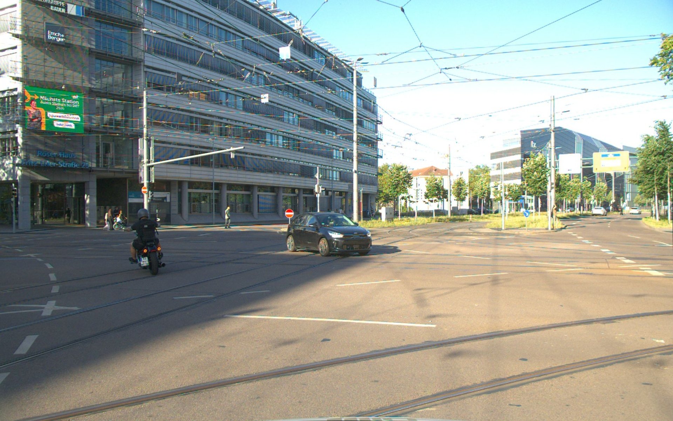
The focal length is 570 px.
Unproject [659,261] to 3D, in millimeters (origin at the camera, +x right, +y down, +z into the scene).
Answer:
(8923, 1450, 15933)

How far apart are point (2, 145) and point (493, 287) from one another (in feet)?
160

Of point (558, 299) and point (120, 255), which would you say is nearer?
point (558, 299)

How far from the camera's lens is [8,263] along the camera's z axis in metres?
17.4

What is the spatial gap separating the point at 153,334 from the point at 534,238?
80.3 feet

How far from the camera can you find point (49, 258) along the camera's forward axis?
63.0ft

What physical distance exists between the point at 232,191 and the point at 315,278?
53138 mm

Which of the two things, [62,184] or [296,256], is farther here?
[62,184]

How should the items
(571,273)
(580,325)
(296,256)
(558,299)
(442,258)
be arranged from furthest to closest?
(296,256) > (442,258) > (571,273) > (558,299) > (580,325)

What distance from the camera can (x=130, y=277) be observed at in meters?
13.3

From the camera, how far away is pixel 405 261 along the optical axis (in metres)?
16.8

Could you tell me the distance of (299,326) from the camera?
24.5 ft

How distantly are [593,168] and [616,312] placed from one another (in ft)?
207

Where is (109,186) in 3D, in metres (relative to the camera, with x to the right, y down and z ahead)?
(-22.56, -1.94, 54.87)

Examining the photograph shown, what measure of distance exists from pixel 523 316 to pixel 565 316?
0.64 metres

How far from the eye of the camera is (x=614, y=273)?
13.2m

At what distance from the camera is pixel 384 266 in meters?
15.2

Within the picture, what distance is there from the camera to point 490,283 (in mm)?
11543

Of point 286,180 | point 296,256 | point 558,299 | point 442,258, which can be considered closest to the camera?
point 558,299

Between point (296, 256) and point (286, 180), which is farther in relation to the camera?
point (286, 180)

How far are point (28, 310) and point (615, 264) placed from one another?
13938 millimetres

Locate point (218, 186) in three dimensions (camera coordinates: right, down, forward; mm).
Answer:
(-13692, -2126, 62802)

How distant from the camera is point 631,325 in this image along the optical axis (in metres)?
7.33
